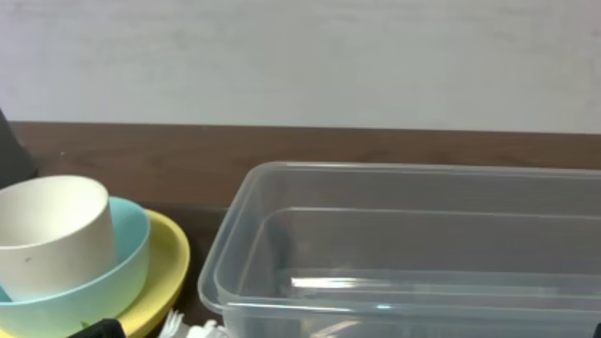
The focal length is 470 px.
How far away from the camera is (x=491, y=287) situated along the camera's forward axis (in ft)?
1.098

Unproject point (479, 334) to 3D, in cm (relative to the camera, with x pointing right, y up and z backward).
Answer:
(8.1, -7.5, -19.8)

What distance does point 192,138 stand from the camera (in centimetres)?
60.7

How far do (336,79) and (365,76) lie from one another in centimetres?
3.6

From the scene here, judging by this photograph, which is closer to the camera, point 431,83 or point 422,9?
point 422,9

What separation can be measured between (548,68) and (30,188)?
54.3 centimetres

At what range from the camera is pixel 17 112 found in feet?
2.234

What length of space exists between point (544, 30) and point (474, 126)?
139 millimetres

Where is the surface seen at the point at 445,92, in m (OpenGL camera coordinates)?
(0.183, 0.096, -0.574)

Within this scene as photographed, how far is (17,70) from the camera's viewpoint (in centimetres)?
64.9

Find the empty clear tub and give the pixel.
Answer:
(499, 294)

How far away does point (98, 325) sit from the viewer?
0.092m

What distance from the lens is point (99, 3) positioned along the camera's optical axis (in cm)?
58.9

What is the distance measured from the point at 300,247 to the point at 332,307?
0.143 m

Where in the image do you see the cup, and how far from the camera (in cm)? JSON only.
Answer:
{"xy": [38, 229], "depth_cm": 34.4}

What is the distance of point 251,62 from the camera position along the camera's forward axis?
1.951 feet

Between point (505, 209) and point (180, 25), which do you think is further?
point (180, 25)

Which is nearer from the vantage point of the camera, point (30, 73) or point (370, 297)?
point (370, 297)

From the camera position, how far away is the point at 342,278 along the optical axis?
0.354 meters
